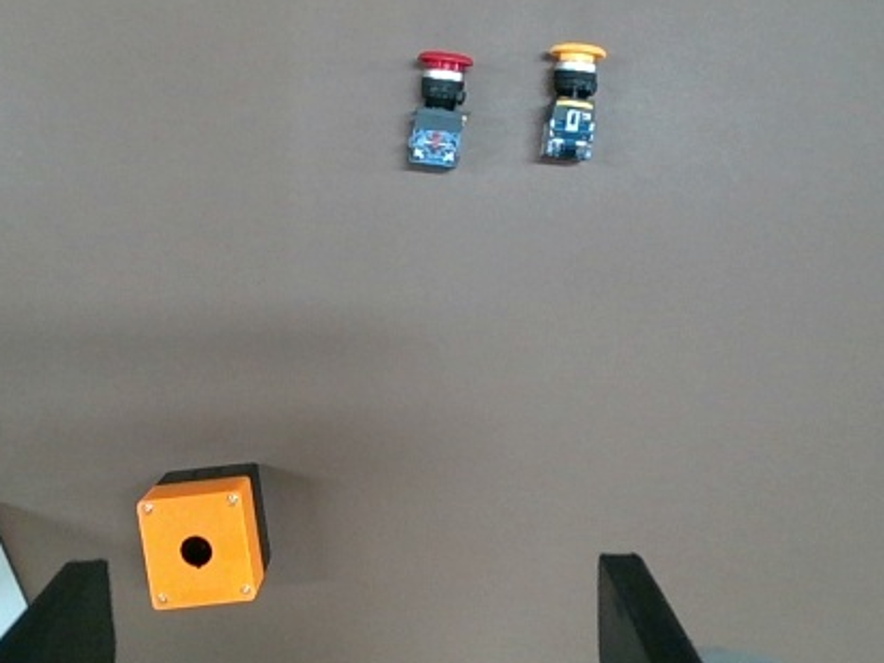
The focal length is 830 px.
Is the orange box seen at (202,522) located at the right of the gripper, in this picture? No.
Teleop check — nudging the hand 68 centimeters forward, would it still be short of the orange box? No.
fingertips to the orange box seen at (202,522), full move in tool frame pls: Left 12.5 centimeters, down 15.5 centimeters and forward 37.9 centimeters.
